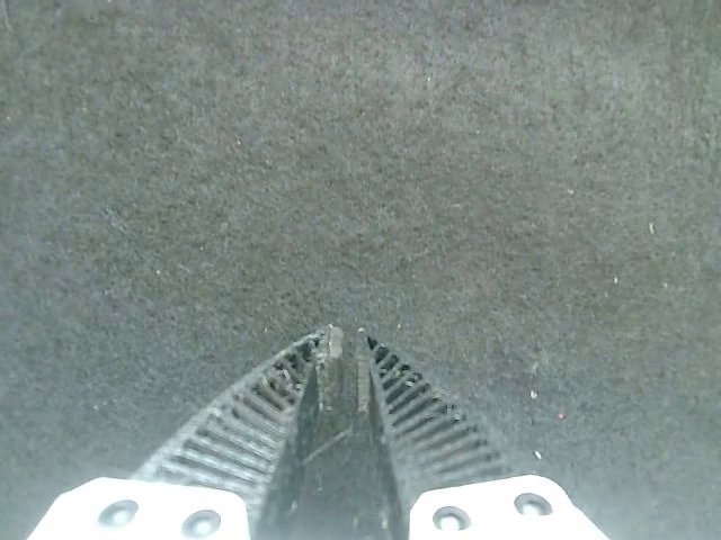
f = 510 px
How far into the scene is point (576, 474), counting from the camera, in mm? The depth is 134 mm.
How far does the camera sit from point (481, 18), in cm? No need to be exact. Estimated at 15 cm.
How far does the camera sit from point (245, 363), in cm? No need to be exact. I'd estimate 14 cm.
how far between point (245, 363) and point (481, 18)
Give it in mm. Best guess: 122 mm.
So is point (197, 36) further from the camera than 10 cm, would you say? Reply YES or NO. YES
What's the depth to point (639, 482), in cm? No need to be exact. Close to 13 cm.
